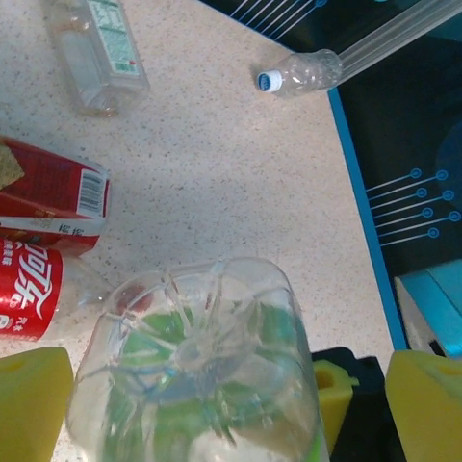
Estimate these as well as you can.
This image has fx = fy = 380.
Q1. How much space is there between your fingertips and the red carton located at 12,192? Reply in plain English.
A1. Right now, the red carton located at 12,192 is 7.6 inches from the gripper tips.

